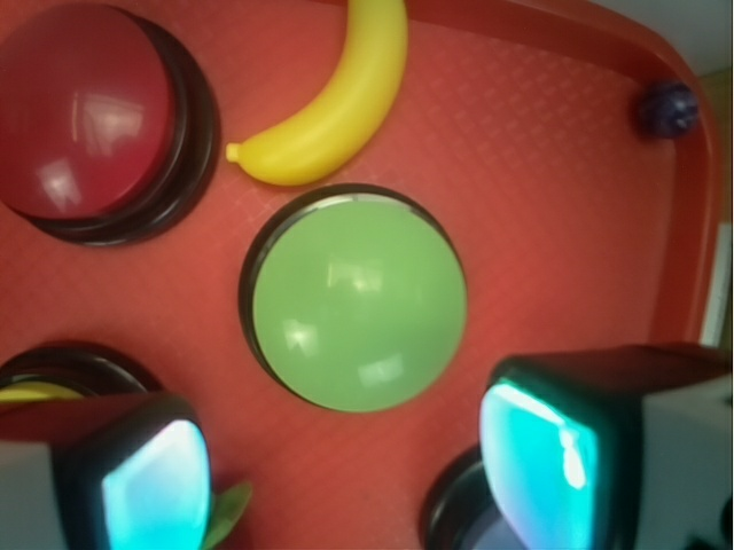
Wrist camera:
What's the depth to the point at (528, 229), in cm?
Roughly 15.6cm

Can you tell how far the point at (481, 41) is from the camera, in cm?
Roughly 14.6cm

How far are the point at (528, 229) and the point at (492, 94) from each other, in cm?
Roughly 5.7cm

What's the depth of the point at (436, 148) in this frame, in cm?
Roughly 14.8cm

Find the depth of the point at (492, 94). [cm]
Roughly 14.9cm

Give me the depth of the point at (577, 111). [cm]
Roughly 15.3cm

Please report the distance between the lens and the point at (591, 127). [cm]
Roughly 15.5cm

the depth at the point at (286, 23), in cm?
Roughly 13.8cm

